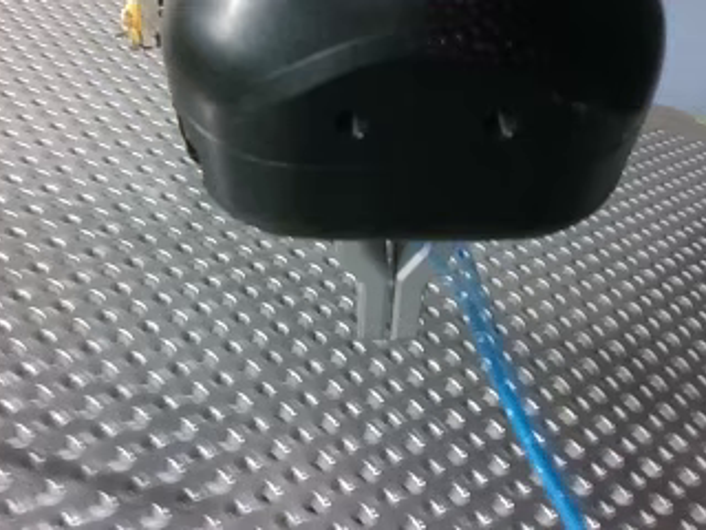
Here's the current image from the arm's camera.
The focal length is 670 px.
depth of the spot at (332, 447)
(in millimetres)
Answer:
294 millimetres from the camera.
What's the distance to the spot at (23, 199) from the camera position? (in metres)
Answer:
Its depth is about 0.36 metres.
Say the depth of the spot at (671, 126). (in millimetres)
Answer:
About 652 millimetres from the camera.
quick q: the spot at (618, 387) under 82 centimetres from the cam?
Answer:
yes
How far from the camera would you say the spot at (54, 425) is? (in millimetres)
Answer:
Close to 269 millimetres.
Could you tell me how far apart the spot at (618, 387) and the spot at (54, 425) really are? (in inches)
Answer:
Roughly 11 inches.
